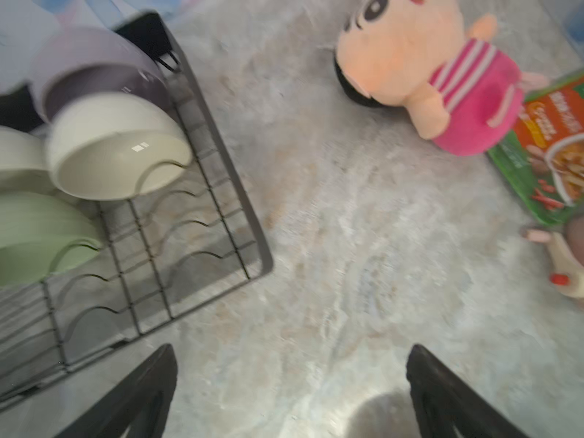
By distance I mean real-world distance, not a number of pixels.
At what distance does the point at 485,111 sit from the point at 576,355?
0.772ft

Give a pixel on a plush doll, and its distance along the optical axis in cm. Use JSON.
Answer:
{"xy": [452, 83], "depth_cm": 22.0}

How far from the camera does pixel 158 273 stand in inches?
11.66

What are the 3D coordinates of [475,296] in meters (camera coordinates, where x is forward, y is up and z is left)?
(0.252, -0.075, -0.191)

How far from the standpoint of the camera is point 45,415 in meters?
0.287

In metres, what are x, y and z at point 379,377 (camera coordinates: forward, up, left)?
(0.252, -0.152, -0.091)

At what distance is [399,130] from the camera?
0.290 meters

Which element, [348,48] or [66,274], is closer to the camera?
[348,48]

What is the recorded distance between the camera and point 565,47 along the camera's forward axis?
11.10 inches

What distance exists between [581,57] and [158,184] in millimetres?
509

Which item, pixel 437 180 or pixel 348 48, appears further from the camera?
pixel 437 180

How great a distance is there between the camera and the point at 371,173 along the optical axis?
0.938ft

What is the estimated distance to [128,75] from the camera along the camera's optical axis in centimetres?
22.8

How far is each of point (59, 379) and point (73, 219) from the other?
191 mm

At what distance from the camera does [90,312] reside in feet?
0.982

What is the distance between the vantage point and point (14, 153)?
0.228 meters

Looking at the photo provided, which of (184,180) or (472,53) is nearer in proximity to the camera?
(472,53)

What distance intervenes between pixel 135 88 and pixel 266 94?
147 millimetres
